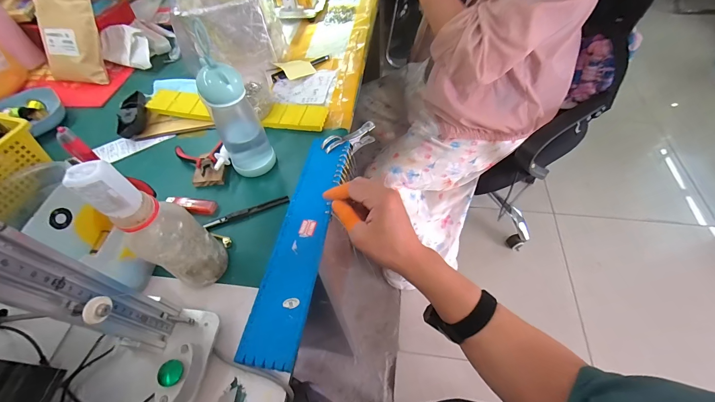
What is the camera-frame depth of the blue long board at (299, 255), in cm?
42.8
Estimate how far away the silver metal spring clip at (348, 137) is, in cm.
54.5
